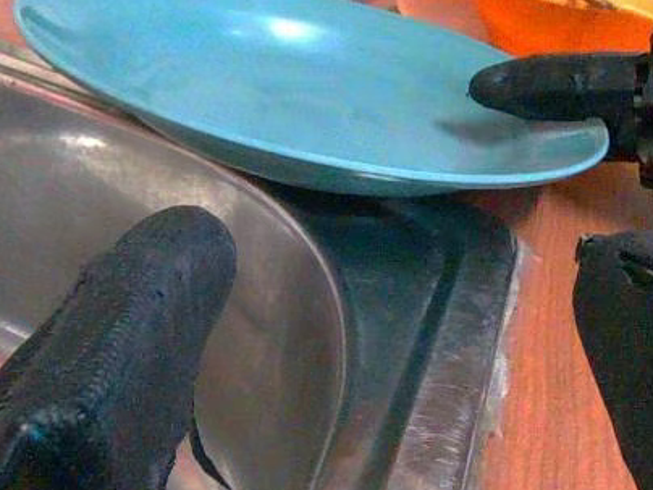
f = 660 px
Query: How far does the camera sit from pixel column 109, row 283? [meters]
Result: 0.08 meters
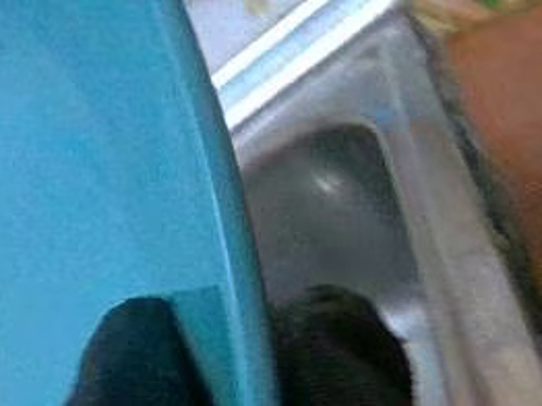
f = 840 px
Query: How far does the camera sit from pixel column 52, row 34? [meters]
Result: 0.12 meters
